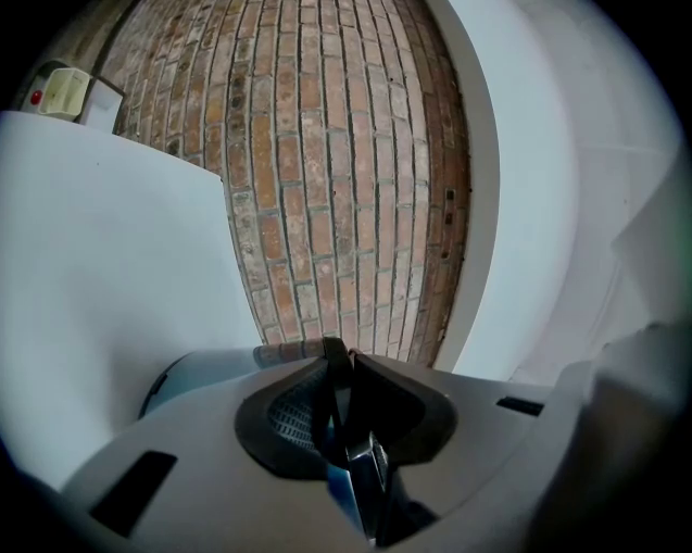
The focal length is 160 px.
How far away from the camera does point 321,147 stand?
0.315 m

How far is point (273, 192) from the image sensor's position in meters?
0.325

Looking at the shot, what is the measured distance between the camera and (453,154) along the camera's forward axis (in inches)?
15.33

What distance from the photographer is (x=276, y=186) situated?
1.058 feet

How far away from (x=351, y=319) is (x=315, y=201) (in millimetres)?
348

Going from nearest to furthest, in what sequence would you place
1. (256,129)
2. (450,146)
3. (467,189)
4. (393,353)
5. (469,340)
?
1. (256,129)
2. (450,146)
3. (467,189)
4. (469,340)
5. (393,353)

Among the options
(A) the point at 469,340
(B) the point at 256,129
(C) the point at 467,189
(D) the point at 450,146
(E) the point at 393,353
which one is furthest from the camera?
(E) the point at 393,353

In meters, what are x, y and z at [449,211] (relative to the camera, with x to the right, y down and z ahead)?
(0.326, -0.204, 0.452)

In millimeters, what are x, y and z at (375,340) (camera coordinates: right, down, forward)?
(104, 225, 553)

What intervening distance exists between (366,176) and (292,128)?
0.207m

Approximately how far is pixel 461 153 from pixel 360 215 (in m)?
0.414

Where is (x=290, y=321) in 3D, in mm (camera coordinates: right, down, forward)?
(-156, 127, 443)

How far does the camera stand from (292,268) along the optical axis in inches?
15.57

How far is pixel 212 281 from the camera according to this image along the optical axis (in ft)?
0.813

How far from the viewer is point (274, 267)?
0.383 m

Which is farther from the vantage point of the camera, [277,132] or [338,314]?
[338,314]

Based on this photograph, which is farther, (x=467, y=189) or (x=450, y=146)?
(x=467, y=189)

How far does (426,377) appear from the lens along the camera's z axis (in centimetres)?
6.6

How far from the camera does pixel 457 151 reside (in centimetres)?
38.9

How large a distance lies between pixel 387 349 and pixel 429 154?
662mm

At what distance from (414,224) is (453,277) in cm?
27.5

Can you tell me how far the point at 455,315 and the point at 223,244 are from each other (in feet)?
2.440

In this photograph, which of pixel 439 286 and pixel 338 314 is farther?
pixel 439 286
